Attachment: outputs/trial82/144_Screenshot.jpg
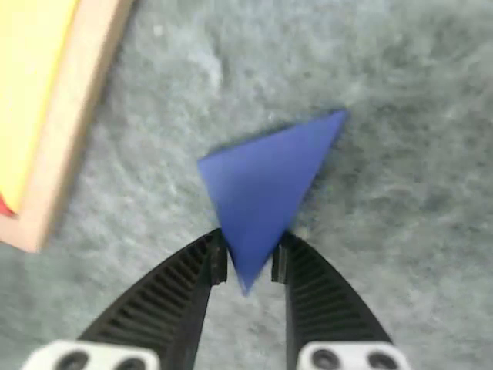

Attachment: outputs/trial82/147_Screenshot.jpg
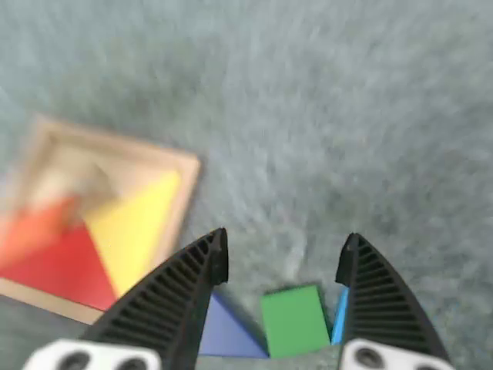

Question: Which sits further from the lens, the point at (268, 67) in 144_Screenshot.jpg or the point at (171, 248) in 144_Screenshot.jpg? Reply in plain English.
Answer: Of the point at (171, 248) in 144_Screenshot.jpg and the point at (268, 67) in 144_Screenshot.jpg, the one farther from the camera is the point at (171, 248) in 144_Screenshot.jpg.

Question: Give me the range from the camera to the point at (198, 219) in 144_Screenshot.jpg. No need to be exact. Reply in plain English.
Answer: The camera sees the point at (198, 219) in 144_Screenshot.jpg at a depth of 0.13 m.

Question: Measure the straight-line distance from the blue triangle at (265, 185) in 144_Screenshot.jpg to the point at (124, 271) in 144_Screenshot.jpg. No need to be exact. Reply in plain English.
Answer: Between the blue triangle at (265, 185) in 144_Screenshot.jpg and the point at (124, 271) in 144_Screenshot.jpg, the distance is 0.07 m.

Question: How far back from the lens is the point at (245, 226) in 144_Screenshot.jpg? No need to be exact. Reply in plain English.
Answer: The point at (245, 226) in 144_Screenshot.jpg is at a depth of 0.12 m.

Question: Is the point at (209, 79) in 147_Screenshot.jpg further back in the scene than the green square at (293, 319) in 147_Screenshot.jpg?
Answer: Yes

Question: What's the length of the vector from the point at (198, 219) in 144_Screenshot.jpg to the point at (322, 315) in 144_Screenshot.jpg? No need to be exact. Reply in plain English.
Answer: The 3D distance between the point at (198, 219) in 144_Screenshot.jpg and the point at (322, 315) in 144_Screenshot.jpg comes to 0.06 m.

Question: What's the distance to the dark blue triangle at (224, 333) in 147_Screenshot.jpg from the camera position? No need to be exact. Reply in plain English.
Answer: Relative to the camera, the dark blue triangle at (224, 333) in 147_Screenshot.jpg sits at a depth of 0.22 m.

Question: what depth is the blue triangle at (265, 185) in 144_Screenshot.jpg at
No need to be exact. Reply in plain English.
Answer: The image puts the blue triangle at (265, 185) in 144_Screenshot.jpg at a depth of 0.12 m.

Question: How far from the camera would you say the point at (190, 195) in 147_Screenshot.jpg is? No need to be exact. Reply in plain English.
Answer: The range from the camera to the point at (190, 195) in 147_Screenshot.jpg is 0.25 m.

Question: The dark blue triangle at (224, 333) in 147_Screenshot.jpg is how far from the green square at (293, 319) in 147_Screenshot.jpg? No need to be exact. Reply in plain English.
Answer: The green square at (293, 319) in 147_Screenshot.jpg and the dark blue triangle at (224, 333) in 147_Screenshot.jpg sit about 0.04 m from each other.

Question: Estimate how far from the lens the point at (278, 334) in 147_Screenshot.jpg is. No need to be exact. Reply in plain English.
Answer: The point at (278, 334) in 147_Screenshot.jpg has a depth from the camera of 0.22 m.

